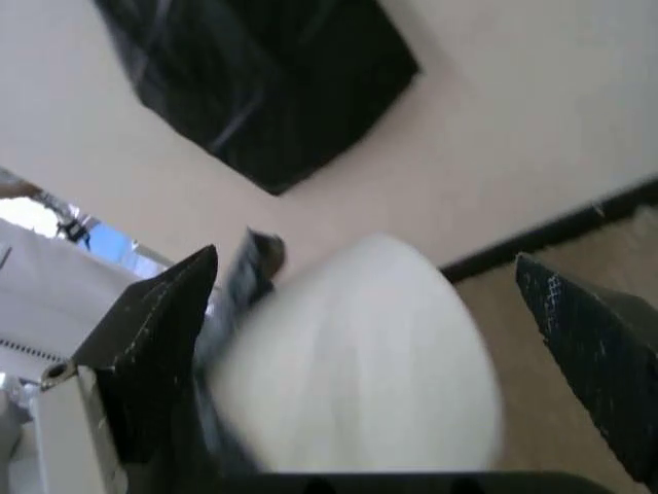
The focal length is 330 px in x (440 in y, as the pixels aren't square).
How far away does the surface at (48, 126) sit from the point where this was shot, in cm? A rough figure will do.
Approximately 56 cm.
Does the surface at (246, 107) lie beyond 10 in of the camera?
Yes
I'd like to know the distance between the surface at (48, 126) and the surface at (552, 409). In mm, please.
About 895 mm, straight-line.
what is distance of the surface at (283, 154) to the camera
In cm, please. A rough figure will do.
It's roughly 49 cm from the lens.
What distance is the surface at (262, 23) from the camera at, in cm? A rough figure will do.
Maybe 35 cm.
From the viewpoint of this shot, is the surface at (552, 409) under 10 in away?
No
